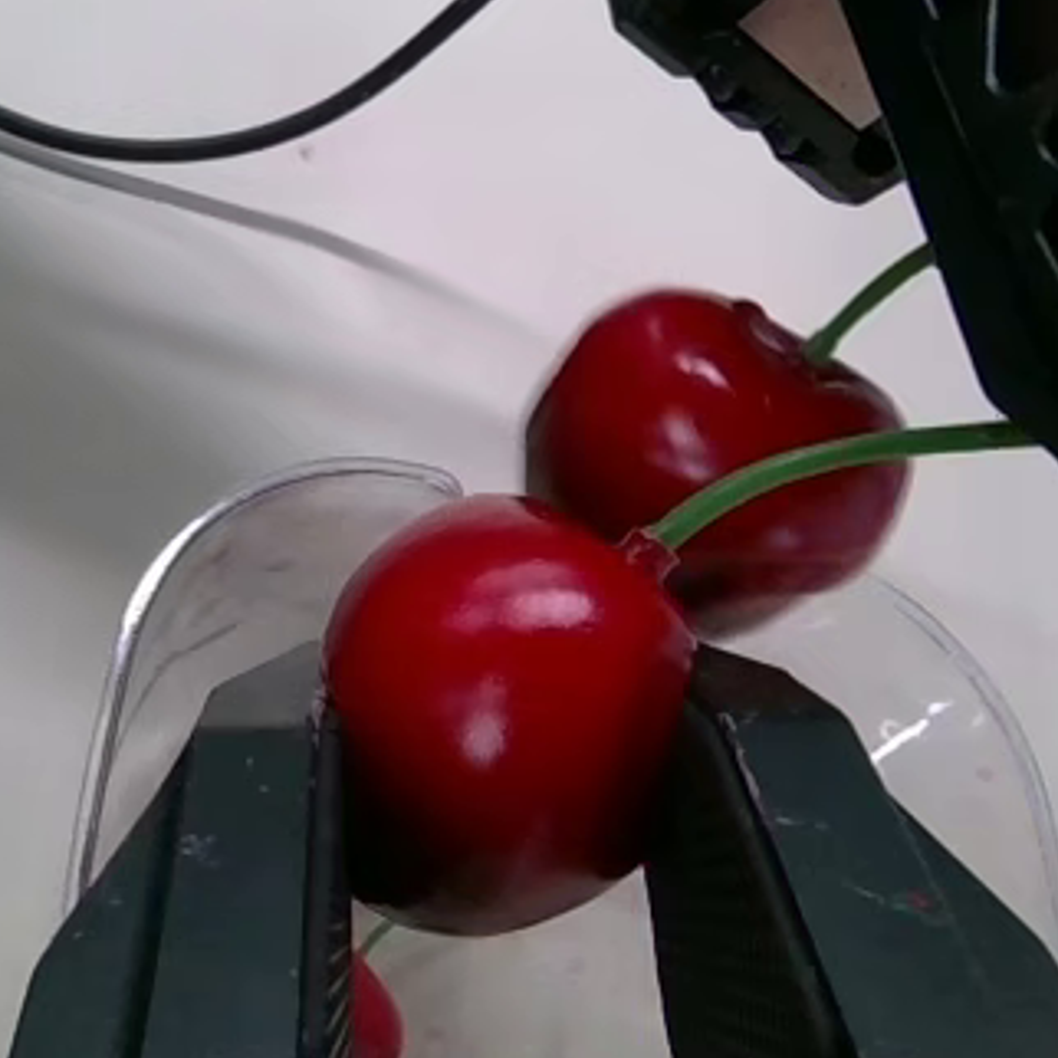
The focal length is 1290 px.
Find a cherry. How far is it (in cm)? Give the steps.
Pixel: (504, 655)
Edge pixels: (509, 497), (509, 931)
Apparent size = 931 - 497 = 434 px
True size ≈ 2.9 cm
Distance from the camera = focal length · true size / apparent size = 1290 · 2.9 / 434 = 8.6 cm
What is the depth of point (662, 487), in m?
0.100
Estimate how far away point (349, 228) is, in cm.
32.3
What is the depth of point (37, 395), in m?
0.279
